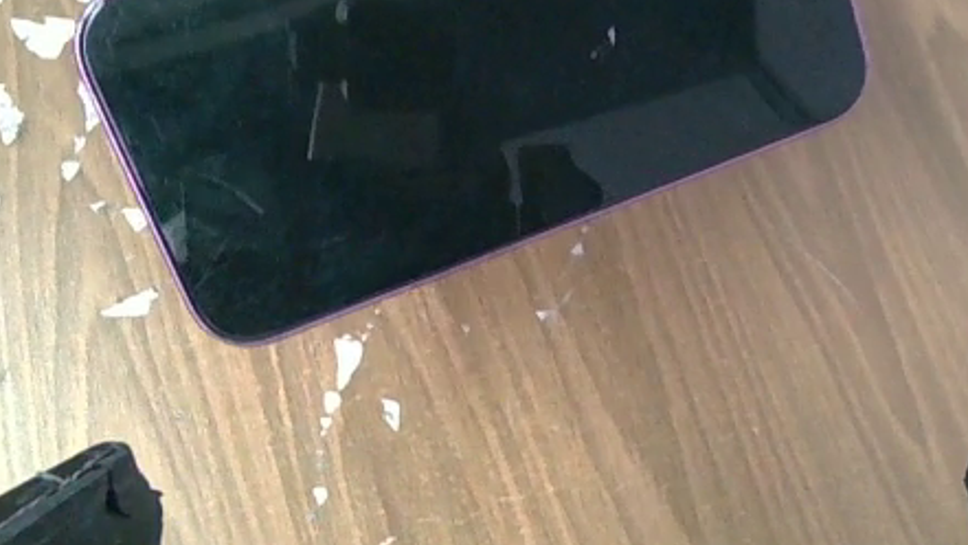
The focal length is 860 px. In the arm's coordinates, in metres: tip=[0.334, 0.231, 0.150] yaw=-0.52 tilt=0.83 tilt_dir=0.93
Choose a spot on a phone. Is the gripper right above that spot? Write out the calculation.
Phone: at (345, 115)
Spot straight below the gripper: (496, 508)
Offset right in the picture ≈ -0.034 m
Offset up in the picture ≈ 0.068 m
Picture right, in the arm's axes = (cos(yaw), sin(yaw)) = (cos(-0.52), sin(-0.52)) = (0.868, -0.497)
Picture up, in the arm's axes = (-sin(yaw), cos(yaw)) = (0.497, 0.868)
Move = offset right × picture right + offset up × picture up = -0.034 × (0.868, -0.497) + 0.068 × (0.497, 0.868) = (0.004, 0.076) m
Target = tip + move = (0.334, 0.231) + (0.004, 0.076) = (0.338, 0.307) m
Length of the move = √(0.004² + 0.076²) = 0.076 m
Lined up (within 0.02 m)? 0.076 ≥ 0.02, so no
